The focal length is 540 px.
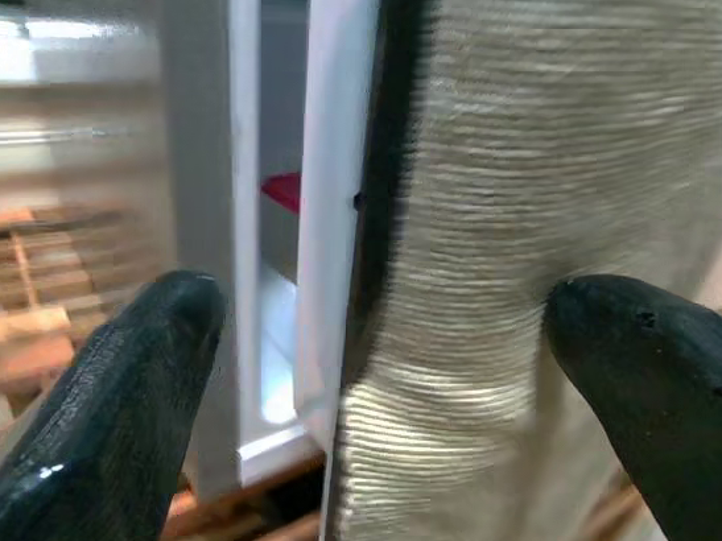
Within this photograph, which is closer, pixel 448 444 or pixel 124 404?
pixel 124 404

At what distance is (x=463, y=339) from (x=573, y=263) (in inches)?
0.97

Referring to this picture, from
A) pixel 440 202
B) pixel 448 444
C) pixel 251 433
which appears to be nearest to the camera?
pixel 440 202

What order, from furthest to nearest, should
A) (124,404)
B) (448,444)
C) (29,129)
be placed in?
(29,129)
(448,444)
(124,404)

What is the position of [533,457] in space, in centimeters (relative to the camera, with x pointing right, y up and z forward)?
(4.1, -4.4, 12.7)

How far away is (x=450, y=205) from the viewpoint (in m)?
0.083

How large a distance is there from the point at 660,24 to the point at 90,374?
9.1cm

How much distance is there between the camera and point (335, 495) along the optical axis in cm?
11.5

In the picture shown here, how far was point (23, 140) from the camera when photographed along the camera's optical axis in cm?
54.2

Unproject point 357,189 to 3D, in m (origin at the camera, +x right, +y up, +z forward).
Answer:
(-0.001, 0.014, 0.090)

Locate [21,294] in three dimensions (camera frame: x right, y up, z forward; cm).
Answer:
(-28.5, -2.0, 43.8)

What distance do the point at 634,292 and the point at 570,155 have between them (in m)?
0.023

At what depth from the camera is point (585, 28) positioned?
74mm

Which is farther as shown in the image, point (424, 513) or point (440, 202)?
point (424, 513)

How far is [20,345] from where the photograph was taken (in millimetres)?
378

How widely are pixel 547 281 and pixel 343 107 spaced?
48 millimetres

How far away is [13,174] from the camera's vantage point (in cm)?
54.7

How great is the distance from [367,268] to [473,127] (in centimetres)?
2.9

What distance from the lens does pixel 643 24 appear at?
0.251 ft

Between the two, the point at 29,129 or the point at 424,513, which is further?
the point at 29,129

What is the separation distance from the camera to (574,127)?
8.1cm

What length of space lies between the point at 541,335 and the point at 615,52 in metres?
0.052

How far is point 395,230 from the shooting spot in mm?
86
